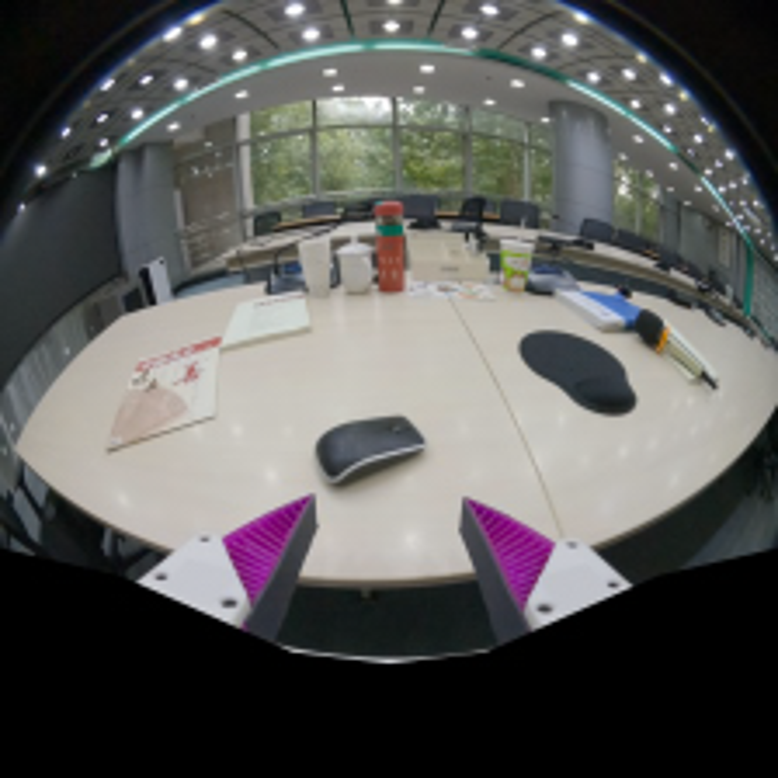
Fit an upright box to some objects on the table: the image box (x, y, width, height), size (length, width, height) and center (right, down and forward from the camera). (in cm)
1. black computer mouse: [316, 417, 108, 66], [9.9, 5.5, 2.7], [-1.9, 6.0, 29.4] cm

